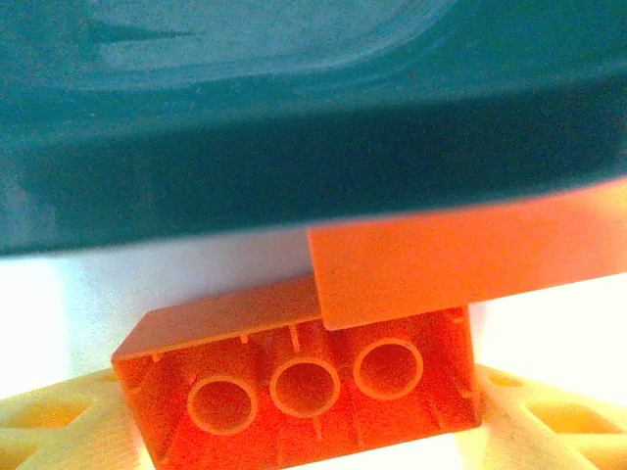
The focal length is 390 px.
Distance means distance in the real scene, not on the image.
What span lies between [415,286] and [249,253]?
0.042 meters

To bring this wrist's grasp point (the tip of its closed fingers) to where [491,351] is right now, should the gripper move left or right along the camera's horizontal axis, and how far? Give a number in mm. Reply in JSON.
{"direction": "right", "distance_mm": 46}

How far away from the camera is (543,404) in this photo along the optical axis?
0.231 ft

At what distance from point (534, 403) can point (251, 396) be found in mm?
52

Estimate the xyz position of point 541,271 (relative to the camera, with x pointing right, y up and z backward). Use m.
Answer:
(0.035, -0.005, -0.058)

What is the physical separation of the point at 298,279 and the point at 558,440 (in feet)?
0.182

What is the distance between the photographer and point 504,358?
98mm

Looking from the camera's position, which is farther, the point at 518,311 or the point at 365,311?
the point at 518,311

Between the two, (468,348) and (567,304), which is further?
(567,304)

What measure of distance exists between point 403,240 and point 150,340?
0.166 feet

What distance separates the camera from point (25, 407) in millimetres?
66

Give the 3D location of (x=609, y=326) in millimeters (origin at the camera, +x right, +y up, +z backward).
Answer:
(77, -23, -97)

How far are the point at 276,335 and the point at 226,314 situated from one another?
0.036ft

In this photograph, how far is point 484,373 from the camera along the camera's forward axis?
82mm

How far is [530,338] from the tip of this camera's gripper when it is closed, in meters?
0.057

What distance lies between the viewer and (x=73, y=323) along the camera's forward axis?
0.090m

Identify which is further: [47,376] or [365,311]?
[47,376]

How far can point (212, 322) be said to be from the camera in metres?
0.076

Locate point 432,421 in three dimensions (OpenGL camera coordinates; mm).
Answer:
(25, -37, -77)

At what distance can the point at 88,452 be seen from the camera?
0.057 m

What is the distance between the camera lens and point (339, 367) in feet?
0.258

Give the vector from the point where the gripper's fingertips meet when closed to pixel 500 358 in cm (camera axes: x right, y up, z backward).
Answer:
(4.9, 0.3, -0.4)

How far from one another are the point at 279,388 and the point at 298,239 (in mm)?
32

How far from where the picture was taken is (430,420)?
77 millimetres
